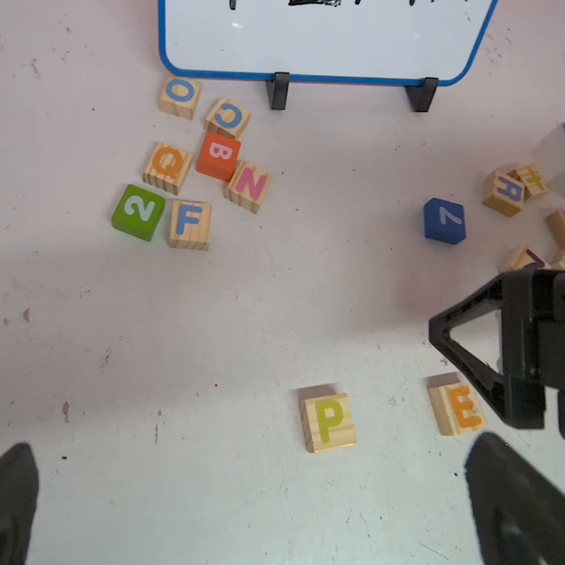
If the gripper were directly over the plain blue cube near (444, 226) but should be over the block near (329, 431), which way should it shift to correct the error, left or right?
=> Left
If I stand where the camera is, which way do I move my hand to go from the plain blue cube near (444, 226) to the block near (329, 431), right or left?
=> Left
